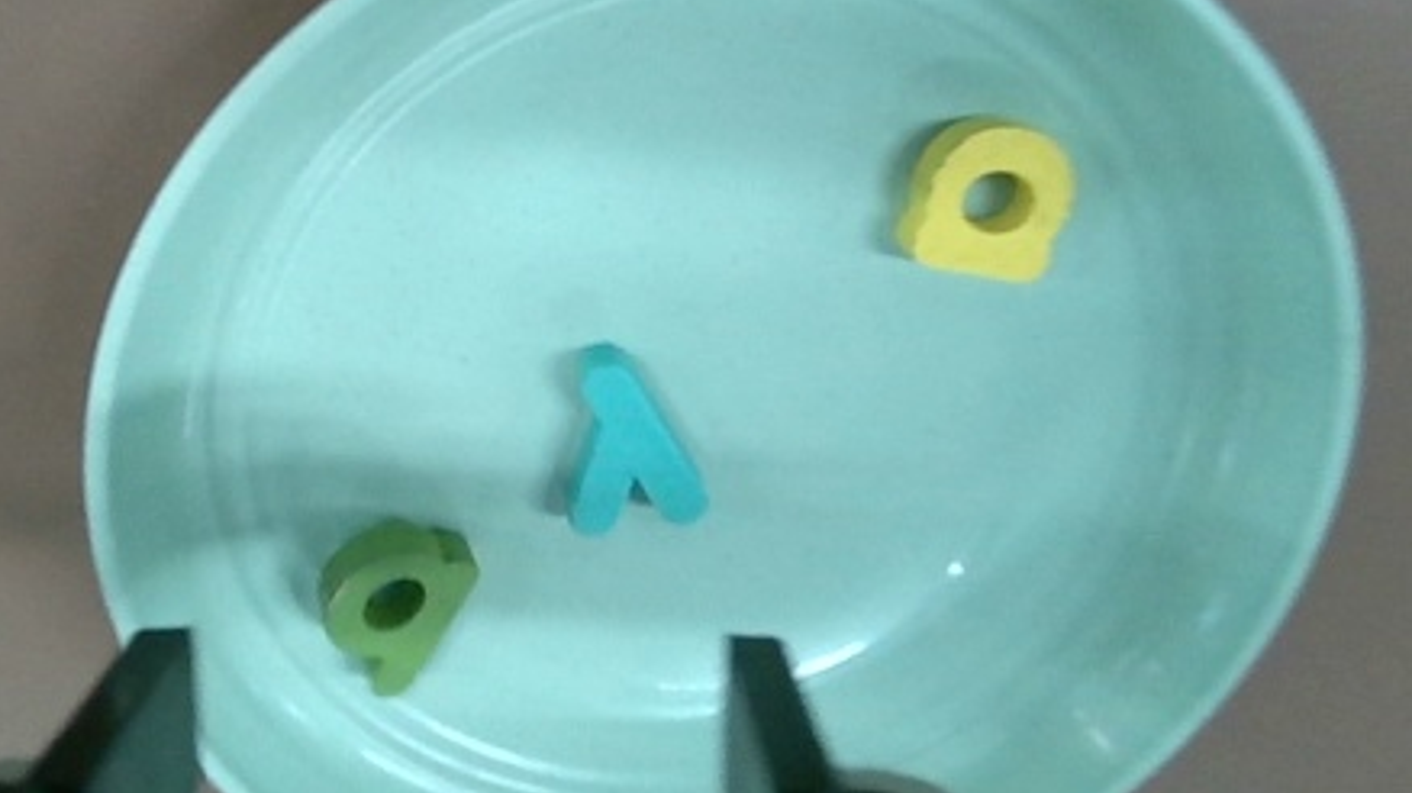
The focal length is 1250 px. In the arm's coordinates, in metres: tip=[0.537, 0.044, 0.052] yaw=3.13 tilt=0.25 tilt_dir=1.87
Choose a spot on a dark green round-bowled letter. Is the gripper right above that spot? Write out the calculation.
Dark green round-bowled letter: pixel (398, 604)
Going straight down, the gripper lands at: (458, 479)
Error right in the picture ≈ -0.012 m
Error up in the picture ≈ -0.024 m
Picture right, in the arm's axes = (cos(yaw), sin(yaw)) = (cos(3.13), sin(3.13)) = (-1.000, 0.012)
Picture up, in the arm's axes = (-sin(yaw), cos(yaw)) = (-0.012, -1.000)
Move = error right × picture right + error up × picture up = -0.012 × (-1.000, 0.012) + (-0.024) × (-0.012, -1.000) = (0.012, 0.024) m
Target = tip + move = (0.537, 0.044) + (0.012, 0.024) = (0.549, 0.068) m
Length of the move = √(0.012² + 0.024²) = 0.027 m
Lined up (within 0.02 m)? 0.027 ≥ 0.02, so no
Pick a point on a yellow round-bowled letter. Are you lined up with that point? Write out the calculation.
Yellow round-bowled letter: pixel (988, 201)
Going straight down, the gripper lands at: (458, 479)
Error right in the picture ≈ 0.086 m
Error up in the picture ≈ 0.048 m
Picture right, in the arm's axes = (cos(yaw), sin(yaw)) = (cos(3.13), sin(3.13)) = (-1.000, 0.012)
Picture up, in the arm's axes = (-sin(yaw), cos(yaw)) = (-0.012, -1.000)
Move = error right × picture right + error up × picture up = 0.086 × (-1.000, 0.012) + 0.048 × (-0.012, -1.000) = (-0.087, -0.047) m
Target = tip + move = (0.537, 0.044) + (-0.087, -0.047) = (0.450, -0.003) m
Length of the move = √((-0.087)² + (-0.047)²) = 0.099 m
Lined up (within 0.02 m)? 0.099 ≥ 0.02, so no
